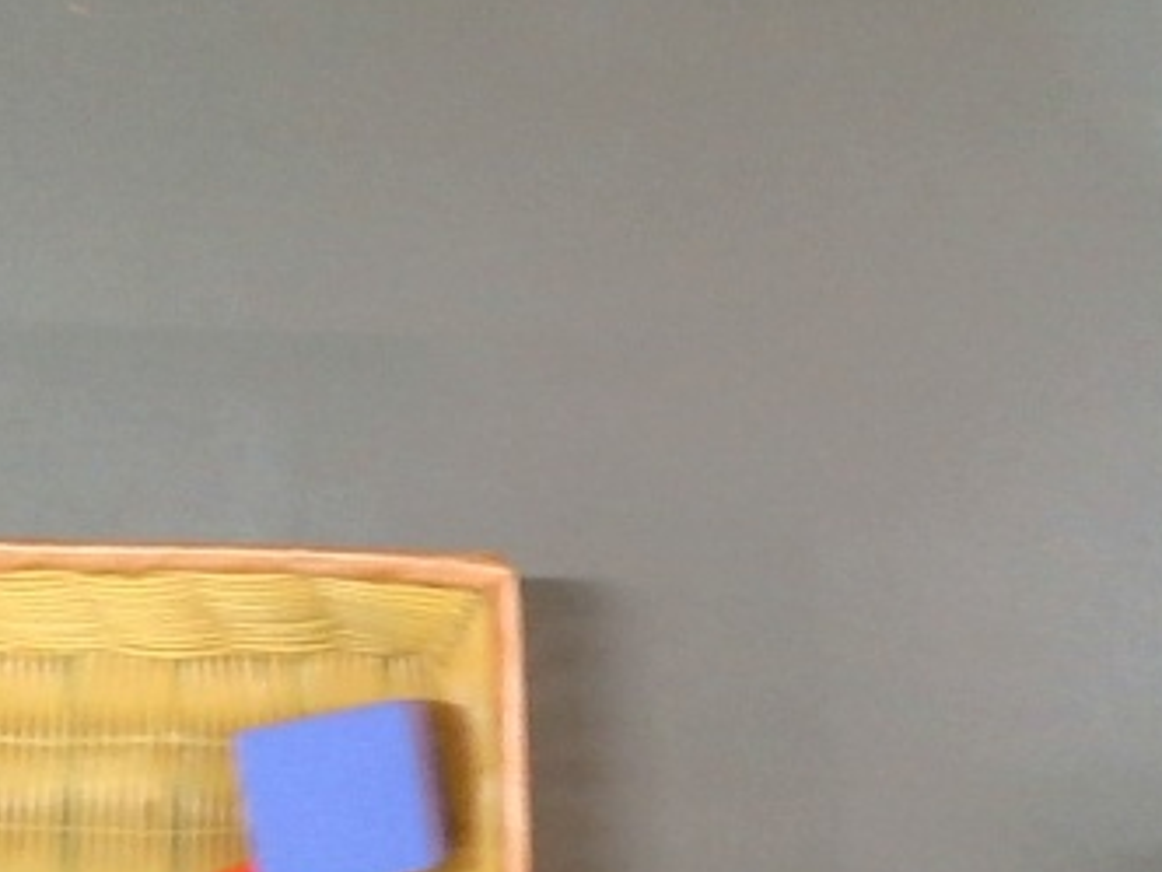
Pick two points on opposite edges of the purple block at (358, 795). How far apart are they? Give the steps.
Real size: about 6.6 cm
Edge pixels: (248, 818), (437, 780)
Apparent size = sqrt((437 - 248)^2 + (818 - 780)^2) = 193 px
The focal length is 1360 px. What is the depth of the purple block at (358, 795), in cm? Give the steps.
Depth = focal length * real size / apparent size = 1360 * 6.6 / 193 = 46.5 cm
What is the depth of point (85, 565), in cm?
48.3
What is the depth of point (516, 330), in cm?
55.7
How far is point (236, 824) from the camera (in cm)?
53.3
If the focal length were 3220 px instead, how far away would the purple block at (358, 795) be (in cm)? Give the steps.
Depth = focal length * real size / apparent size = 3220 * 6.6 / 193 = 110.1 cm
